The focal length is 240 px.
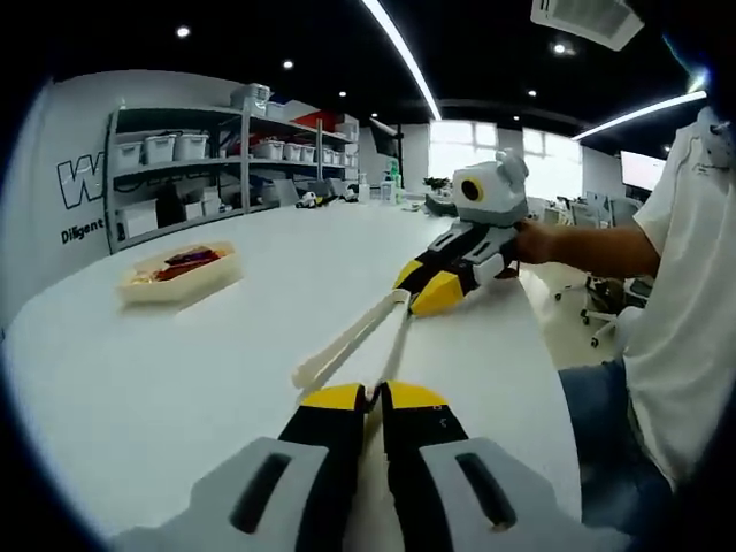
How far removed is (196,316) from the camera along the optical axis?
0.670 feet

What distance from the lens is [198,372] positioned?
0.134 metres

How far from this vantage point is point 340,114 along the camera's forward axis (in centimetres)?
416.3

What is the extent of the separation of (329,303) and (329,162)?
3987 millimetres

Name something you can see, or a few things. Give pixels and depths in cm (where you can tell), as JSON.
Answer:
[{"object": "food tray", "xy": [178, 271]}, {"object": "counter", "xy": [174, 368], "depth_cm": 13.0}]

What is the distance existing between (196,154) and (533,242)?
2.450m

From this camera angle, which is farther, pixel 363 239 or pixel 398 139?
pixel 398 139

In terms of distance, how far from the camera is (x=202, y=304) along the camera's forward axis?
0.763 ft

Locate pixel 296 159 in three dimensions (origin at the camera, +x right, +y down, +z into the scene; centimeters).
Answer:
(-103.1, -155.0, 286.6)

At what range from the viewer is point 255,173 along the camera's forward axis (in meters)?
2.703

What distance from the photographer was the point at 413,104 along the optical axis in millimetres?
4237

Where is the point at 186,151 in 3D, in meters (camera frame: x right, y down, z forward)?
(-1.636, -1.090, 1.445)

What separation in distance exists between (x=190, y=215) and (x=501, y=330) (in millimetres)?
2639

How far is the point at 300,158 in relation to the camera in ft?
9.756

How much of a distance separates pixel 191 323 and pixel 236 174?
9.884ft

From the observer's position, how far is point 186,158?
4.814ft

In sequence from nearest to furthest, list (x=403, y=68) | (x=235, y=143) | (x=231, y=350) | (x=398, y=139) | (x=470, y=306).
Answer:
(x=231, y=350)
(x=470, y=306)
(x=398, y=139)
(x=235, y=143)
(x=403, y=68)

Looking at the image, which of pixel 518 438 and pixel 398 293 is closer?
pixel 518 438
